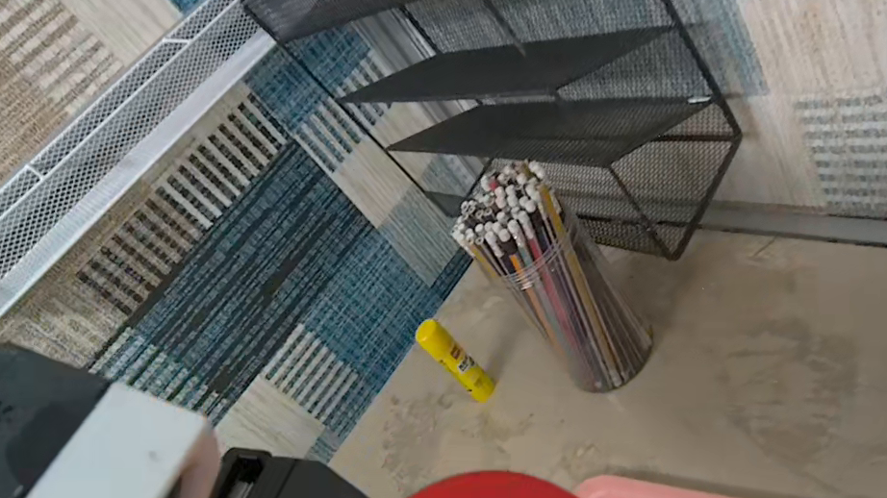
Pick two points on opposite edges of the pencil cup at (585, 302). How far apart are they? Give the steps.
Actual size ≈ 6.6 cm
Opposite edges: (543, 334), (611, 284)
Size in pixels = √((611 − 543)² + (334 − 284)²) = 84 px
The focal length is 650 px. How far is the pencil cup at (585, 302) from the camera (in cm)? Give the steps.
Depth = focal length × actual size ÷ size in pixels = 650 × 6.6 ÷ 84 = 51.1 cm
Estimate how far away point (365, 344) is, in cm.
82.1
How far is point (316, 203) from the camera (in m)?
0.759
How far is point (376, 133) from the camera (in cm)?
79.3
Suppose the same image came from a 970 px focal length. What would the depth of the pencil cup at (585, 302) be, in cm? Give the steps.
Depth = focal length × actual size ÷ size in pixels = 970 × 6.6 ÷ 84 = 76.2 cm
